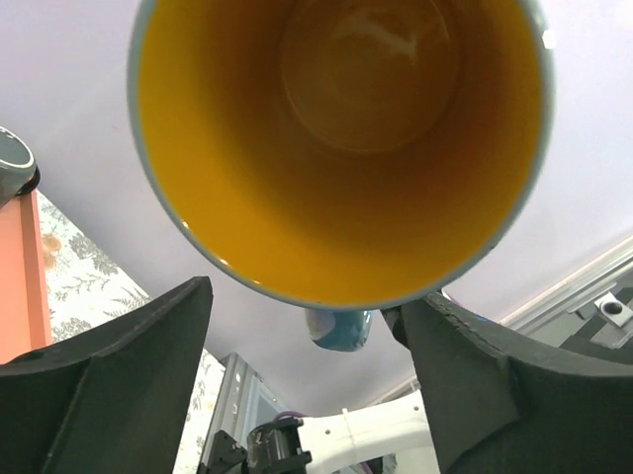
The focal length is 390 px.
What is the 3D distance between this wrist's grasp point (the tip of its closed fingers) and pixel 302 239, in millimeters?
53

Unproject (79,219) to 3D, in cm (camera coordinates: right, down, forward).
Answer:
(-40.0, -3.7, 67.2)

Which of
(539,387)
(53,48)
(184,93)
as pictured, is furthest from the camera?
(53,48)

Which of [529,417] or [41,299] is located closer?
[529,417]

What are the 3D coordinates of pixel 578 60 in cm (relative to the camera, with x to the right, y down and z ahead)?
(43.4, -29.0, 61.7)

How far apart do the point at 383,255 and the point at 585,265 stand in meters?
0.825

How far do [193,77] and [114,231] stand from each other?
67.4 cm

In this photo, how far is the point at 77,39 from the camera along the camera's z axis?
588 millimetres

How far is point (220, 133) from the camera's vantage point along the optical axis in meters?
0.104

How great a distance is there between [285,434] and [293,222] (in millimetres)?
459

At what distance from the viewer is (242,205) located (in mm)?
99

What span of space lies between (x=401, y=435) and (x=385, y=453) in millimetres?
34

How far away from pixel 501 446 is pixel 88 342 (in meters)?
0.087

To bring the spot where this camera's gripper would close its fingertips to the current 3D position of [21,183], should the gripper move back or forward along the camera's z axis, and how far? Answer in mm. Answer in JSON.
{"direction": "forward", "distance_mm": 315}

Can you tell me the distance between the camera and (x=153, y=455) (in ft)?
0.317

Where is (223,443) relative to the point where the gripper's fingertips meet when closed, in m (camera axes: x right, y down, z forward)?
(-0.126, 0.285, 0.423)

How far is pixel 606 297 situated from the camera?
71.7 cm

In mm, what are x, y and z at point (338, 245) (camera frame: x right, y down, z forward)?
(8, 1, 99)

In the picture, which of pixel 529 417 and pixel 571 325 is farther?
pixel 571 325

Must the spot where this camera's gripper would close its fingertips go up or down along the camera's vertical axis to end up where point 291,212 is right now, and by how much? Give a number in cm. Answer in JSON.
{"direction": "up", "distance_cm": 2.6}

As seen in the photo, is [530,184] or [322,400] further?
[322,400]

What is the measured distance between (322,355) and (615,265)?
57.9 centimetres

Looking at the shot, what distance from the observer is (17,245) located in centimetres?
49.1

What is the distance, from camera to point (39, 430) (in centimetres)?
5.8

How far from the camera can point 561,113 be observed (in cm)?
64.5

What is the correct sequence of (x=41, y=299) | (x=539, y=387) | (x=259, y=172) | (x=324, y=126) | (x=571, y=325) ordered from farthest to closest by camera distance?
1. (x=571, y=325)
2. (x=41, y=299)
3. (x=324, y=126)
4. (x=259, y=172)
5. (x=539, y=387)

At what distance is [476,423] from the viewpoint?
8.3 cm
